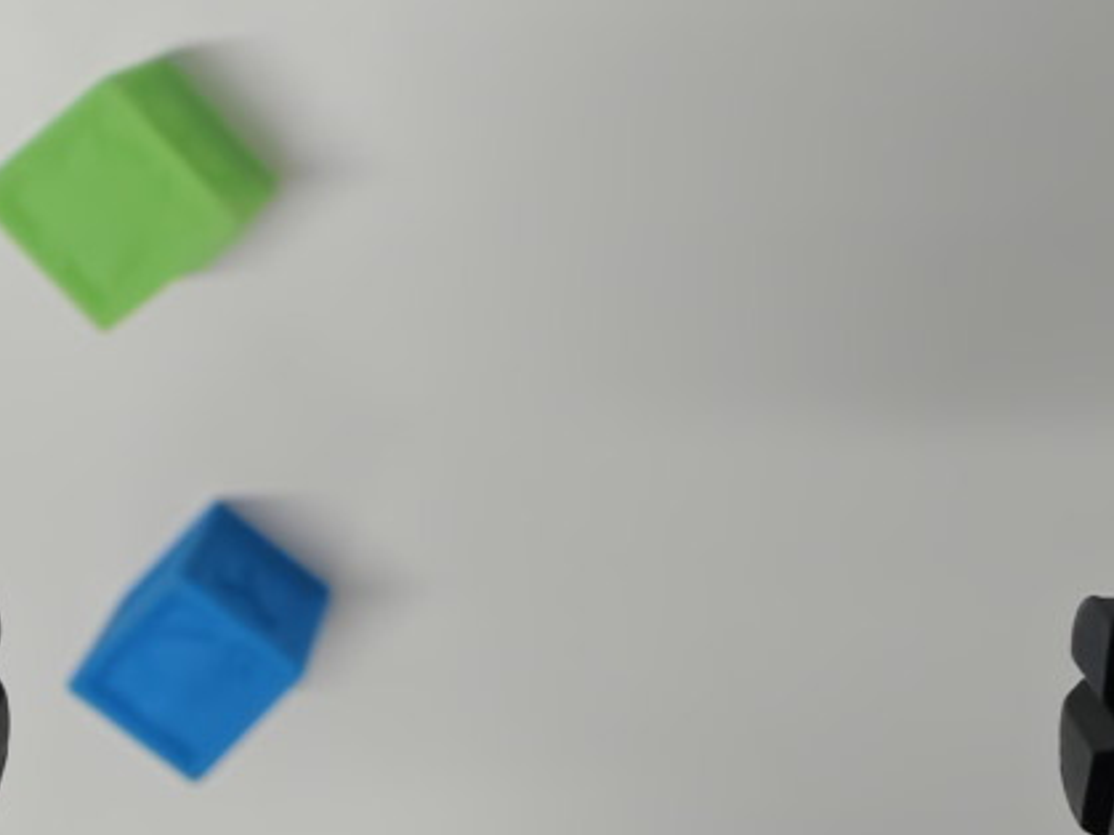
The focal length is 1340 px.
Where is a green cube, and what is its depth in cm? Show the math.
Pixel: (136, 184)
Edge pixels: (43, 268), (220, 115)
Size in pixels = sqrt((220 - 43)^2 + (268 - 115)^2) = 234 px
Real size ≈ 7.1 cm
Depth = focal length * real size / size in pixels = 1340 * 7.1 / 234 = 40.7 cm
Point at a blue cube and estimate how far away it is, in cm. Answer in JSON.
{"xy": [203, 650], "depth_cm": 42.3}
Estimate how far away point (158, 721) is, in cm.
42.9
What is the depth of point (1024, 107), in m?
0.427
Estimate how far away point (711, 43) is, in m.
0.422
